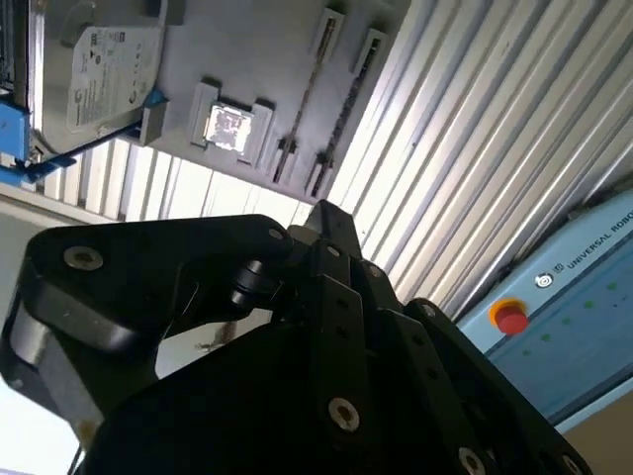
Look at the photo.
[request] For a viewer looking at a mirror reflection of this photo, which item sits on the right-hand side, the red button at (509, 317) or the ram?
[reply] the ram
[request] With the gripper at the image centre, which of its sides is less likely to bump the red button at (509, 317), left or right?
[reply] left
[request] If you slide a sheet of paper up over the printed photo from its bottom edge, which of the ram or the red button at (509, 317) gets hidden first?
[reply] the red button
